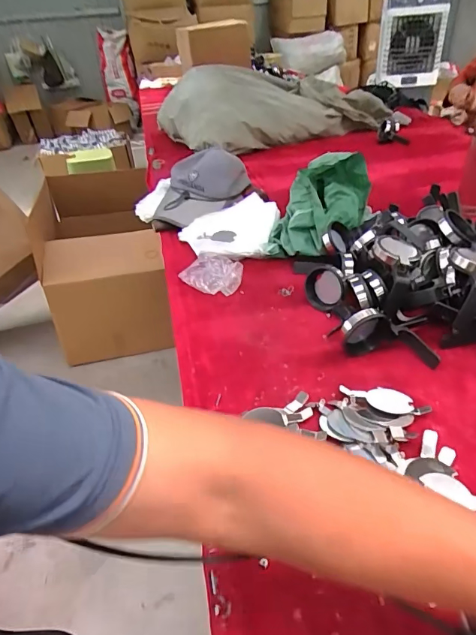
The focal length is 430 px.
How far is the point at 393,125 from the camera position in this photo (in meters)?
1.48

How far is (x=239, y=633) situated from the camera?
331 millimetres

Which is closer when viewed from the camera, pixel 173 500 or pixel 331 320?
pixel 173 500

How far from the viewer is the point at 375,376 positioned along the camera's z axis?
21.39 inches

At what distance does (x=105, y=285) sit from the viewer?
149.7 centimetres

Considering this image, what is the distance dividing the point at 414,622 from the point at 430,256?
18.66 inches

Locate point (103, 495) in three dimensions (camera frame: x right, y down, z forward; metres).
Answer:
(-0.068, 0.089, 0.215)

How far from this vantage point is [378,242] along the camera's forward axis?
0.64 meters

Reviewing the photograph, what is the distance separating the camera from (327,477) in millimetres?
257

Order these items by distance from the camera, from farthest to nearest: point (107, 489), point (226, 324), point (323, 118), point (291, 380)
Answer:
point (323, 118) > point (226, 324) > point (291, 380) > point (107, 489)

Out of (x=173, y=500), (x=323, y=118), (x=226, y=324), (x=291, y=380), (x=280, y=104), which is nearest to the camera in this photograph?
(x=173, y=500)

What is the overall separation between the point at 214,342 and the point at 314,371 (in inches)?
5.74

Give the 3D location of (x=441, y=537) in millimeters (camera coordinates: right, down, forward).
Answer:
(120, 130, 252)

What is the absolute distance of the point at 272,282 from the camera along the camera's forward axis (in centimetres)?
73.7

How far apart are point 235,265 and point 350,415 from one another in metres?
0.33

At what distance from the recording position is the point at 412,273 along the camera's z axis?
627 mm

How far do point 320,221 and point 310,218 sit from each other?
0.02 m

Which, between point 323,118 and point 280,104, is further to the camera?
point 323,118

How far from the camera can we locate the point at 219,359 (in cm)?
58.5

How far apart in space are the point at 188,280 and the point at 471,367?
443 mm

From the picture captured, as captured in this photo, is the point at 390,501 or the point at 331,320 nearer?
the point at 390,501

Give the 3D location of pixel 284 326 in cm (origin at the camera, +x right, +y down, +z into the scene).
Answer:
(7.0, 1.4, 64.2)

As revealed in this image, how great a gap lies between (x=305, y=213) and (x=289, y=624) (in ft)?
1.94
